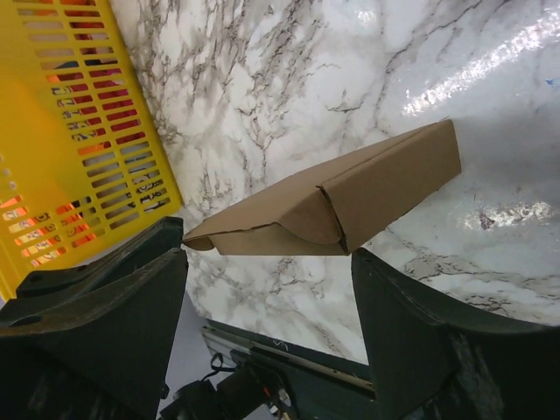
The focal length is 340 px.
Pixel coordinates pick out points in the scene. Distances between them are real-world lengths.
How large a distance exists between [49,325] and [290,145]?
0.212 metres

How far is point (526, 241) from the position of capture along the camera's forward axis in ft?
0.493

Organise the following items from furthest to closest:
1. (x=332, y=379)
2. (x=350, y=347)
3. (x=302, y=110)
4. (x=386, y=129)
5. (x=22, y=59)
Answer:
1. (x=22, y=59)
2. (x=332, y=379)
3. (x=350, y=347)
4. (x=302, y=110)
5. (x=386, y=129)

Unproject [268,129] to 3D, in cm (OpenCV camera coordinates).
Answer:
(-1.1, -6.6, 27.7)

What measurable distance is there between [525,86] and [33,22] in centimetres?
51.4

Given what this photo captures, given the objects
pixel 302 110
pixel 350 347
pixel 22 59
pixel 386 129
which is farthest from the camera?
pixel 22 59

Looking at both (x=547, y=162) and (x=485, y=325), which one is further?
(x=547, y=162)

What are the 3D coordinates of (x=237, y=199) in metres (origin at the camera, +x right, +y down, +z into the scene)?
(-0.048, -0.014, 0.372)

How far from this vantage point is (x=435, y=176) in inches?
5.97

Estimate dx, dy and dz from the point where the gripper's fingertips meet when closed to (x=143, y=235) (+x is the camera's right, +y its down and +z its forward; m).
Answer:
(-0.080, -0.005, 0.064)

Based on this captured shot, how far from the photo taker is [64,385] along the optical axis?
0.066 metres

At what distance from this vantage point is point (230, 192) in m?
0.381

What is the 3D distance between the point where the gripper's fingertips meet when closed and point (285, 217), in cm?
4.0

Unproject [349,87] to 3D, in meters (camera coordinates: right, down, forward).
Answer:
(0.039, -0.072, 0.196)

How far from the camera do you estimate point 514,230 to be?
0.500 feet

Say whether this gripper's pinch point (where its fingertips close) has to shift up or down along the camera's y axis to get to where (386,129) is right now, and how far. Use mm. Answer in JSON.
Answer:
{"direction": "up", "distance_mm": 64}

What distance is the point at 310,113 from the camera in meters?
0.231

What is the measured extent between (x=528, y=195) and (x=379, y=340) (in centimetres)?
9.3

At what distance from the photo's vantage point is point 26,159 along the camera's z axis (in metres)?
0.401

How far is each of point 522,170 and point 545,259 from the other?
0.041 m

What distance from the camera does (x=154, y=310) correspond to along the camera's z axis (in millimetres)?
111

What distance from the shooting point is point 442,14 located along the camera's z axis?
144 millimetres

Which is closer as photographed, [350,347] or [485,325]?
[485,325]

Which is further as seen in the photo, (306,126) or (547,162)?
(306,126)

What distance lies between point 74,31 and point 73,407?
1.669 feet

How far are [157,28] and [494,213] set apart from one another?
38.2 centimetres

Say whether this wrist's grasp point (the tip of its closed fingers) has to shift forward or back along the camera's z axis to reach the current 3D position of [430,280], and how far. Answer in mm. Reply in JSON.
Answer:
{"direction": "forward", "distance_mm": 52}
